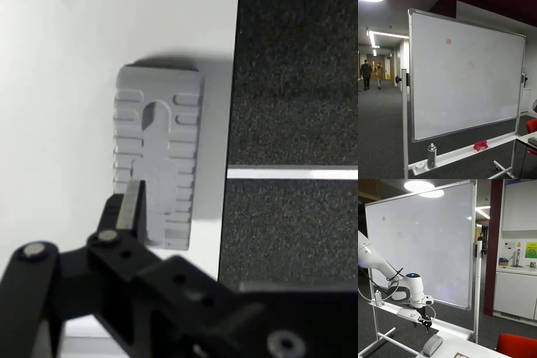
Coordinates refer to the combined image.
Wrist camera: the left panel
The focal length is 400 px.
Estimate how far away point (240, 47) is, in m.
1.015
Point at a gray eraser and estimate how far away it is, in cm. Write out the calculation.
Location: (160, 160)
Endpoints: (114, 151), (197, 158)
Size in pixels = sqrt((197 - 114)**2 + (158 - 151)**2) = 83 px
Real size ~ 5.2 cm
Depth = focal length * real size / size in pixels = 400 * 5.2 / 83 = 25.1 cm
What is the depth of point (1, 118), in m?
0.301
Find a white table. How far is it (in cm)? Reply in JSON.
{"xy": [54, 112], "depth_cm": 29.8}
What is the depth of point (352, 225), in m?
1.245
